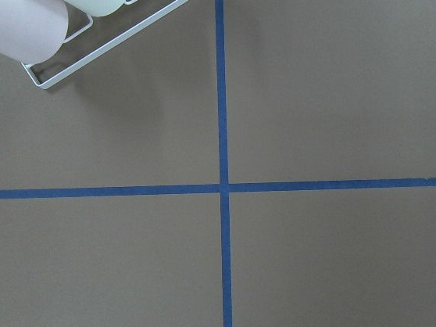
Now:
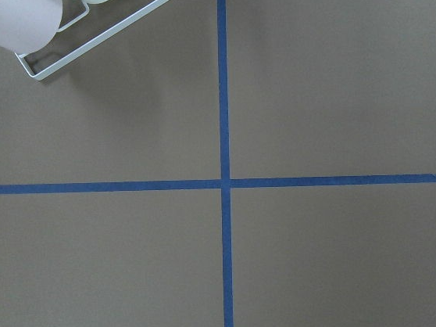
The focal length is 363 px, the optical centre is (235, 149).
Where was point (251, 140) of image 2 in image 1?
[249, 146]
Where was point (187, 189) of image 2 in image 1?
[187, 194]
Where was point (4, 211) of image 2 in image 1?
[9, 215]
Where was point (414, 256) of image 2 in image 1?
[408, 258]
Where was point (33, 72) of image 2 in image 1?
[39, 81]
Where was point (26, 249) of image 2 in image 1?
[31, 252]
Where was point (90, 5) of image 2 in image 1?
[94, 18]
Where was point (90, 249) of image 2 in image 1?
[92, 253]
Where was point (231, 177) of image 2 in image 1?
[230, 181]
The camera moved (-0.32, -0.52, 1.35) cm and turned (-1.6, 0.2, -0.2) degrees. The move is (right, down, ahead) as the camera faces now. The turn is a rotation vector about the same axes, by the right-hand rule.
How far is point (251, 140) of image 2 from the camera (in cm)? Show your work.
In image 1: (249, 146)
Lens distortion: small
Without the rotation = (249, 146) rotated by (1.6, -0.2, 0.2) degrees = (248, 136)
Shift in y = 136 - 140 = -4 px, too small to triangulate
Estimated depth ≈ 40.1 cm
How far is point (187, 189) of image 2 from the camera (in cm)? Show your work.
In image 1: (187, 194)
Lens distortion: small
Without the rotation = (187, 194) rotated by (1.6, -0.2, 0.2) degrees = (186, 184)
Shift in y = 184 - 189 = -5 px, too small to triangulate
Estimated depth ≈ 39.7 cm
